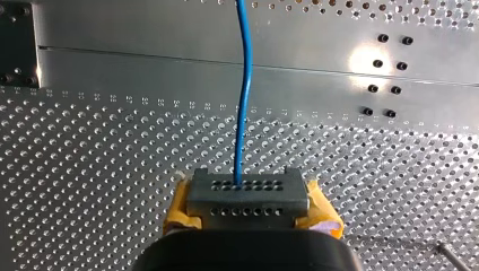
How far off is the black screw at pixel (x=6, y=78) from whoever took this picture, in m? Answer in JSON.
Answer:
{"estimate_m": 0.419}
